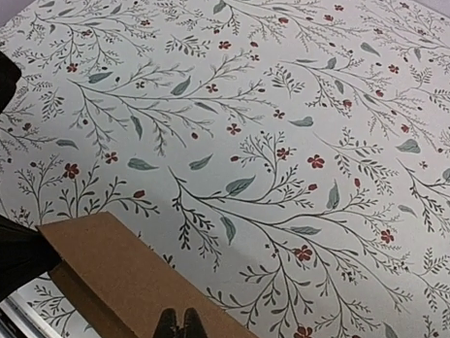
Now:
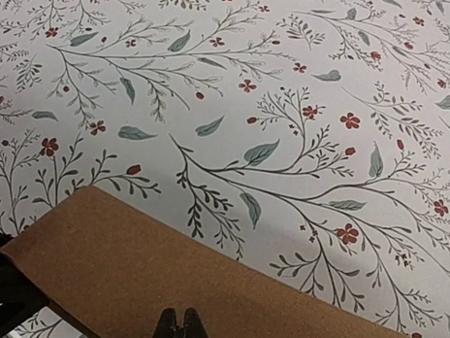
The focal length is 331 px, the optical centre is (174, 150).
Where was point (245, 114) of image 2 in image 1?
[230, 153]
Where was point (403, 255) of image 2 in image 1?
[349, 273]
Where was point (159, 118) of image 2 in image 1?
[161, 152]
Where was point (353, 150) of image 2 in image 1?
[315, 186]
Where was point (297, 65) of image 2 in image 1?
[277, 112]
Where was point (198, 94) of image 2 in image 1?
[193, 134]
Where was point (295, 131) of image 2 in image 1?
[268, 169]
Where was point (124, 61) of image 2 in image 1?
[134, 101]
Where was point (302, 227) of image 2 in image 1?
[266, 246]
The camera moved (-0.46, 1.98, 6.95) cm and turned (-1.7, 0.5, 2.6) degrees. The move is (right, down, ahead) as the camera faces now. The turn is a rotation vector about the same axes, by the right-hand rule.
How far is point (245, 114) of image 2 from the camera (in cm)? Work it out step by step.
In image 1: (230, 153)
Lens distortion: small
Corrected for the turn = (230, 153) rotated by (1.7, -0.5, -2.6) degrees = (227, 141)
Parallax in y = 141 - 114 = 27 px
Pixels from centre = 141 - 150 = -9 px
Depth = (focal length × move down - pixels from centre × move ahead) / parallax = (331 × 1.98 - (-9) × 6.95) / 27 = (655.38 - (-62.55)) / 27 = 717.93 / 27 = 26.6 cm
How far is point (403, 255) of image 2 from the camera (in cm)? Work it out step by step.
In image 1: (349, 273)
Lens distortion: too large to triangulate
Depth ≈ 18.7 cm
